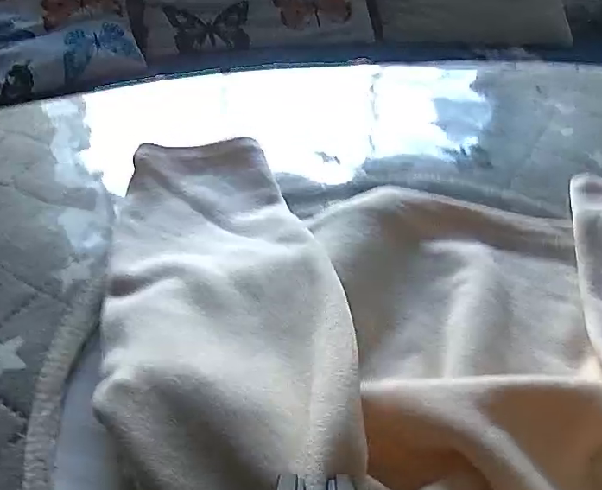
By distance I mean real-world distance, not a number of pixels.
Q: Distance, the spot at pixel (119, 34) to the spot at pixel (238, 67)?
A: 0.320 metres
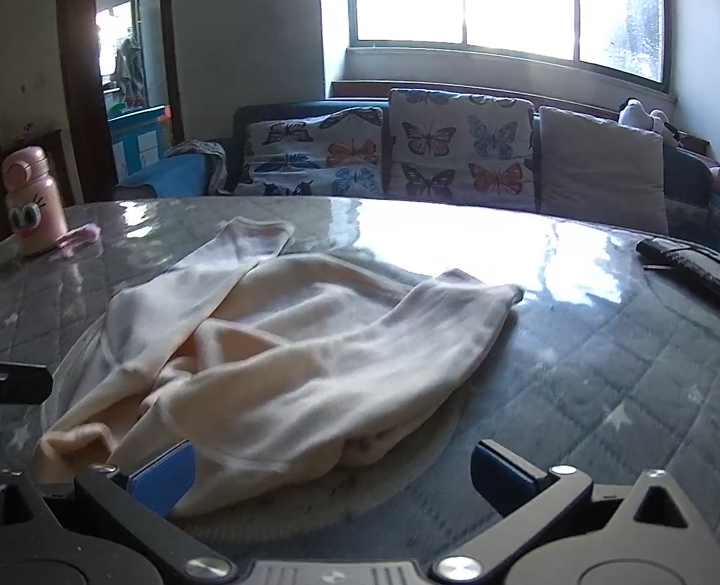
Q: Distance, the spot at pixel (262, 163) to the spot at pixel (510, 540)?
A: 1.813 metres
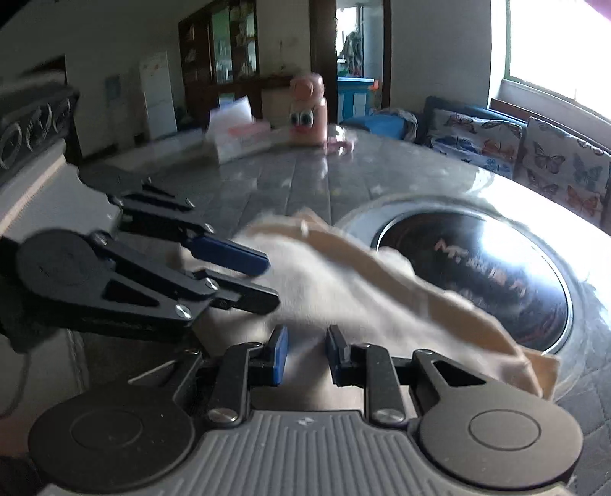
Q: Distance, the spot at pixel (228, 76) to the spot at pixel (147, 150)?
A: 1.741 metres
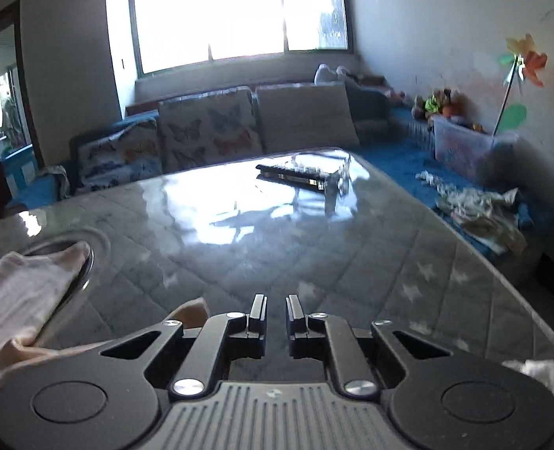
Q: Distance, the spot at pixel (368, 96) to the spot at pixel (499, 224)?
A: 1.420 metres
